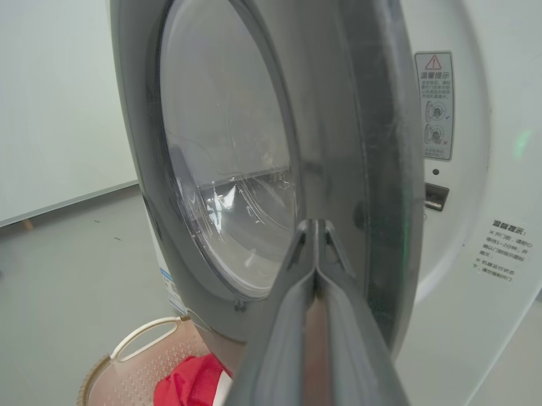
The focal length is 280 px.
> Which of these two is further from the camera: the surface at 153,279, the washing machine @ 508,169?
The surface at 153,279.
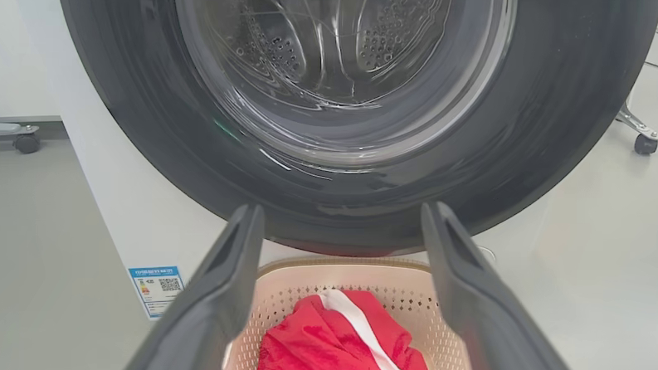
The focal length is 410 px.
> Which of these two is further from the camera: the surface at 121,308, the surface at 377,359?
The surface at 121,308.
